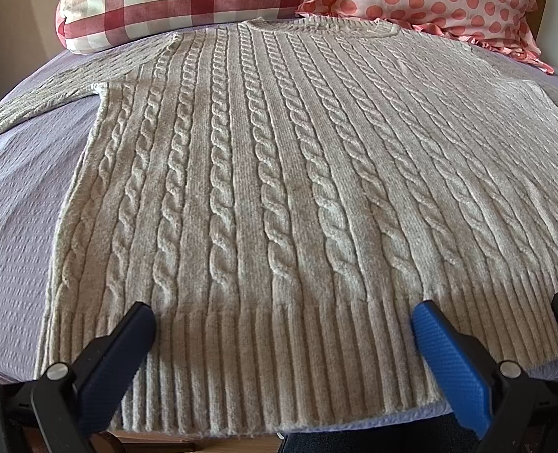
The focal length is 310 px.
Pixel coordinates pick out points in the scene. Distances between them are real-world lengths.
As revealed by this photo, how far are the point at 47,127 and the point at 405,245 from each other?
312mm

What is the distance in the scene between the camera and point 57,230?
13.1 cm

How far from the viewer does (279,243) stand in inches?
5.27

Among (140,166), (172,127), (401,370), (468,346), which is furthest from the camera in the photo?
(172,127)

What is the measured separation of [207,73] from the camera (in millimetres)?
252

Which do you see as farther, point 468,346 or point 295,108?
point 295,108

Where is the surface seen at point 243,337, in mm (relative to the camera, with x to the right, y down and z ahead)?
(-13, 41, 107)

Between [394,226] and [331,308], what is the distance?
2.07 inches

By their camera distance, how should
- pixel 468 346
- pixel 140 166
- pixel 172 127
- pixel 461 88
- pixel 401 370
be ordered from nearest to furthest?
1. pixel 468 346
2. pixel 401 370
3. pixel 140 166
4. pixel 172 127
5. pixel 461 88

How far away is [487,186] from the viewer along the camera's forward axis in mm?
154

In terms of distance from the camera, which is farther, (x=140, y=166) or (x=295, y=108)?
(x=295, y=108)

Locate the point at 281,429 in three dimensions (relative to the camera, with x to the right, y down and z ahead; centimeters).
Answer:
(0.0, 6.7, 8.6)

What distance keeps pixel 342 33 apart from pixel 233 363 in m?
0.395

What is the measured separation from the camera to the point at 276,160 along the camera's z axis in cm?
16.8

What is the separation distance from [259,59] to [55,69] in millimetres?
362

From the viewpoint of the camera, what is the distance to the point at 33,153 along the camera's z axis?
0.636 ft

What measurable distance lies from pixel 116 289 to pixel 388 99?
0.224m

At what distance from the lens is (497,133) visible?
19.5 cm

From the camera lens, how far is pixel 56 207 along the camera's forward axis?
0.522ft

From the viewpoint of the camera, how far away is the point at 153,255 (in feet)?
0.425

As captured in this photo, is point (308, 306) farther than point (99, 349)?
Yes

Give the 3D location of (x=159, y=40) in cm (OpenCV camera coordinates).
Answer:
(-16.0, -24.5, 33.3)

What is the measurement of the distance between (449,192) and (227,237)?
0.121 meters
